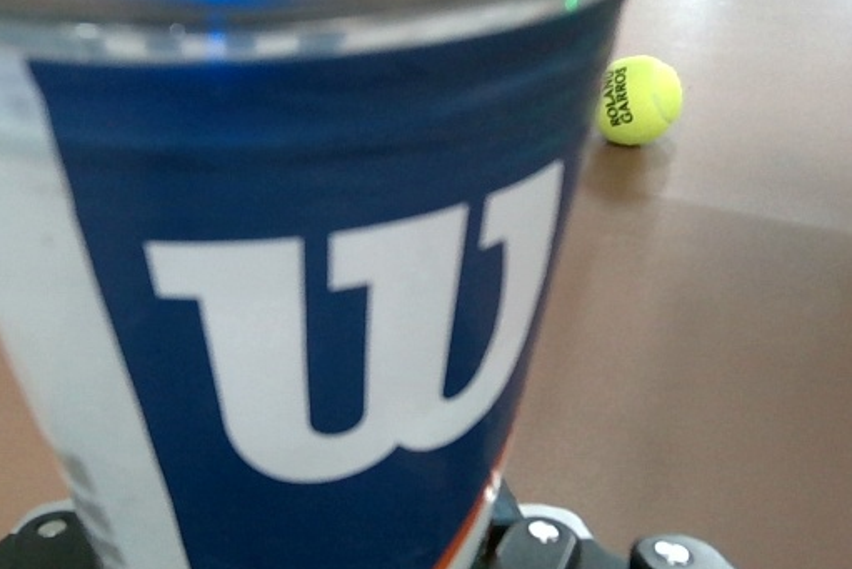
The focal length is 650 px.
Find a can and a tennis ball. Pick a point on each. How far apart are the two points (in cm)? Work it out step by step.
Can: at (249, 99), depth ≈ 5.2 cm
Tennis ball: at (637, 109), depth ≈ 47.9 cm
Difference across the image ≈ 23.7 cm
Depth difference = 47.9 - 5.2 = 42.7 cm
Total distance = √(difference across the image² + depth difference²) = √(23.7² + 42.7²) = 48.8 cm
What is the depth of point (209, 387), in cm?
6.6
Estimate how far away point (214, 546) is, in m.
0.08
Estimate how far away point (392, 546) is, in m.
0.09
